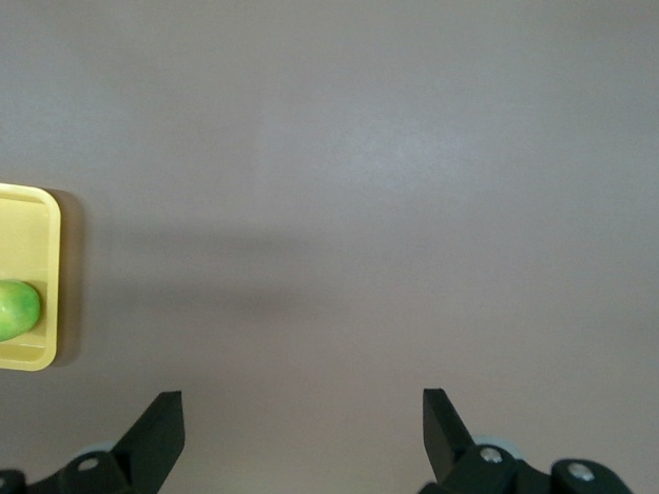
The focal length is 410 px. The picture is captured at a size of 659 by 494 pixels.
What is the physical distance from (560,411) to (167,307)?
2.049 feet

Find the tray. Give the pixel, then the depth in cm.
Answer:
[49, 352], 57.5 cm

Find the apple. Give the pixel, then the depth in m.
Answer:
(12, 312), 0.528 m

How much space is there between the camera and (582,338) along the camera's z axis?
0.61 m

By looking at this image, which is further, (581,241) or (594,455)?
(594,455)

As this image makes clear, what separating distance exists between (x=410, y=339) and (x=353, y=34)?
44.1cm

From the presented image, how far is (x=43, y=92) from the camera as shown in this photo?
1.822ft

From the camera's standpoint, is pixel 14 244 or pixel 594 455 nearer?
pixel 14 244

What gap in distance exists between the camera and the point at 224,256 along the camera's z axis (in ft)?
1.94

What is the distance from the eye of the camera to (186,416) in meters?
0.62

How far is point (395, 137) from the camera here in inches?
22.47

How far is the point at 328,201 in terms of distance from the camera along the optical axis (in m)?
0.58

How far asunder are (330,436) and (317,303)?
0.21m

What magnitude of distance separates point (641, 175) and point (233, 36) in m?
0.61

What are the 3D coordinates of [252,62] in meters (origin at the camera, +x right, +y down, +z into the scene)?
(-0.105, -0.251, 0.554)

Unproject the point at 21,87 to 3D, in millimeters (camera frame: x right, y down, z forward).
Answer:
(-420, -217, 554)

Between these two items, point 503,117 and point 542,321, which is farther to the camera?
point 542,321

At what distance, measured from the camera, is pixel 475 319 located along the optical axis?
608 millimetres

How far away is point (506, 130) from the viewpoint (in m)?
0.57
